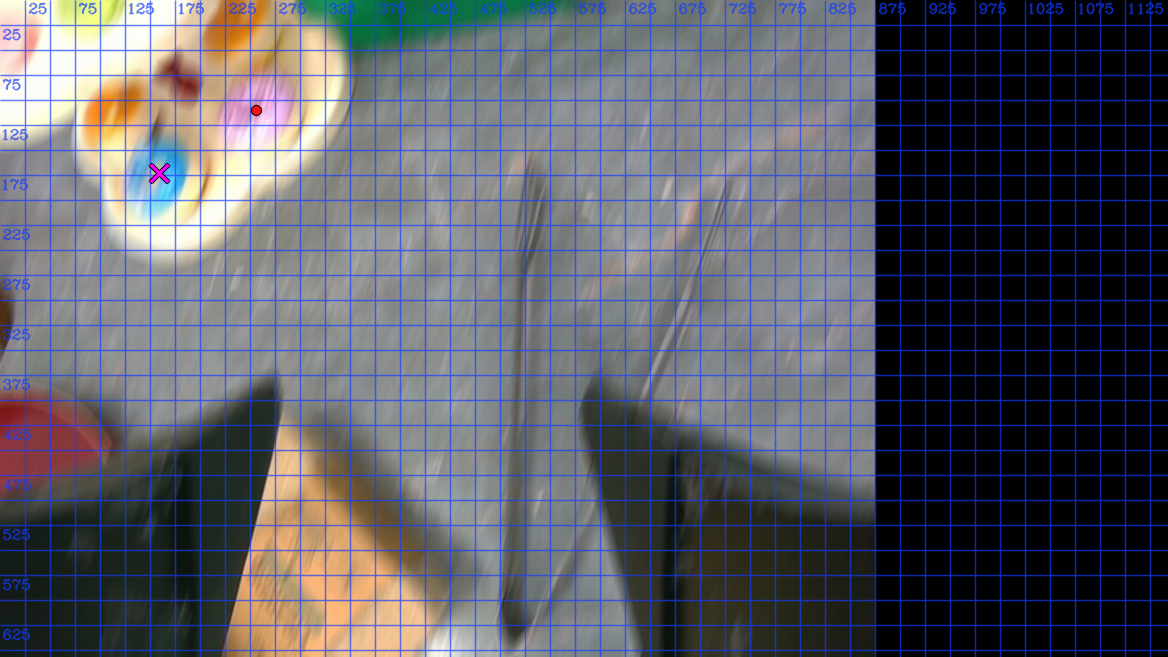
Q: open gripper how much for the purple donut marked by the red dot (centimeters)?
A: 6.6 centimetres
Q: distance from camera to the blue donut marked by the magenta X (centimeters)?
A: 42.4 centimetres
